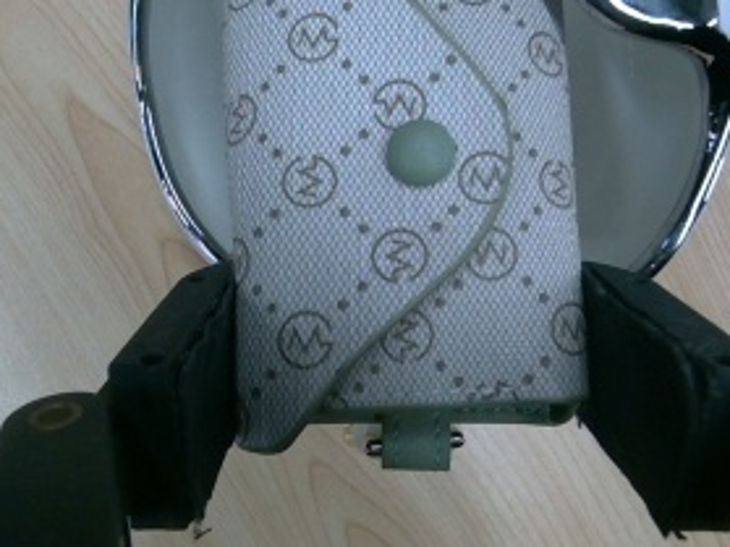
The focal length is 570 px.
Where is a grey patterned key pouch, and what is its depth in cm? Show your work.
Pixel: (399, 132)
Endpoints: (234, 213), (572, 199)
Size in pixels = sqrt((572 - 234)^2 + (213 - 199)^2) = 338 px
Actual size: about 5.1 cm
Distance from the camera = focal length * actual size / size in pixels = 570 * 5.1 / 338 = 8.6 cm
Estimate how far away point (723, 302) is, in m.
0.232
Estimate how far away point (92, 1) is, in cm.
19.1
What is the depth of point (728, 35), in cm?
9.7
